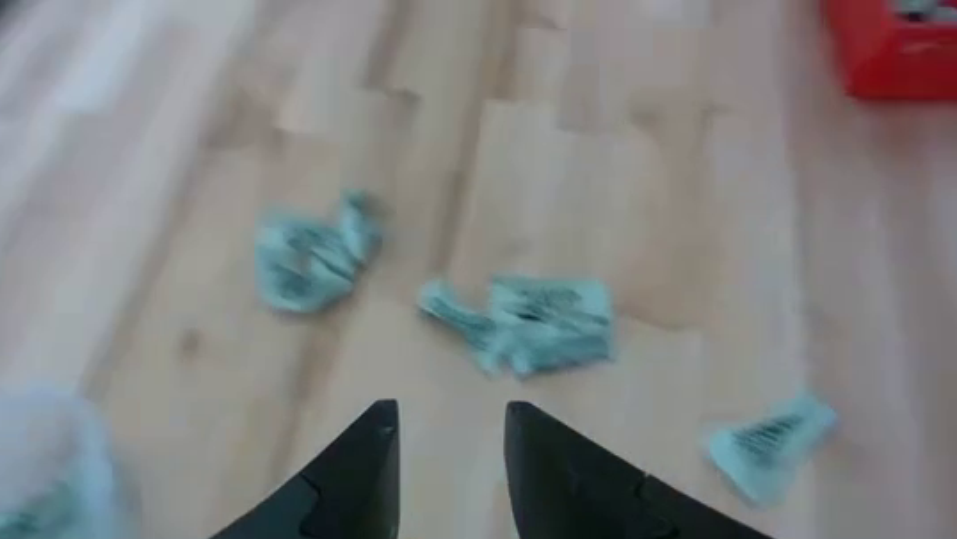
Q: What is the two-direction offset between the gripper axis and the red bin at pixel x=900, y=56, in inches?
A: right: 10.2in, up: 3.4in
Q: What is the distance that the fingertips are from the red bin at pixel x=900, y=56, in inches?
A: 14.4in
